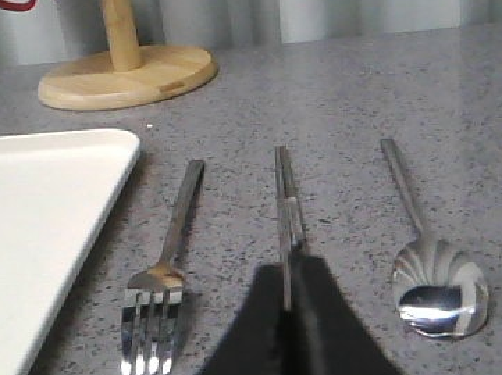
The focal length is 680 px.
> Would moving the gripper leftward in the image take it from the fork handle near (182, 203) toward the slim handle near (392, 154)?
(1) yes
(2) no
(2) no
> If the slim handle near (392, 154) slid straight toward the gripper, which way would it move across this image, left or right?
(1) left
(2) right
(1) left
